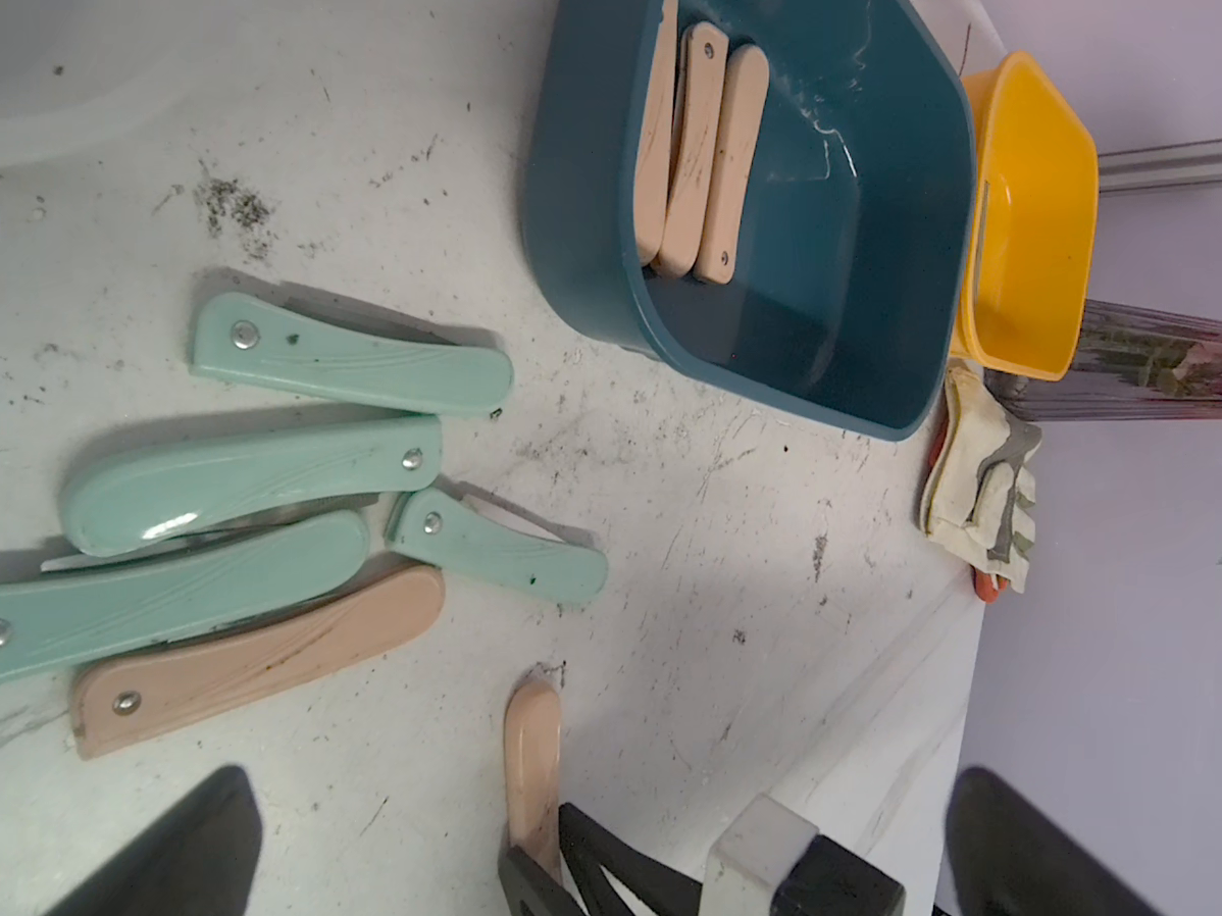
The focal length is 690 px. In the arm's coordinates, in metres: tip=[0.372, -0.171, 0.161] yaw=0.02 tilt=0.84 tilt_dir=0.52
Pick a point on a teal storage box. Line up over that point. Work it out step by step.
Teal storage box: pixel (821, 335)
Spot straight below the gripper: (272, 574)
Gap right in the image: about 0.290 m
Gap up in the image: about 0.062 m
Image right, in the arm's axes = (cos(yaw), sin(yaw)) = (cos(0.02), sin(0.02)) = (1.000, 0.020)
Image up, in the arm's axes = (-sin(yaw), cos(yaw)) = (-0.020, 1.000)
Move = gap right * image right + gap up * image up = 0.290 * (1.000, 0.020) + 0.062 * (-0.020, 1.000) = (0.289, 0.068) m
Goal = tip + move = (0.372, -0.171) + (0.289, 0.068) = (0.661, -0.103) m
Length of the move = sqrt(0.289^2 + 0.068^2) = 0.297 m
Lined up before moving (within 0.02 m)? 0.297 >= 0.02, so no
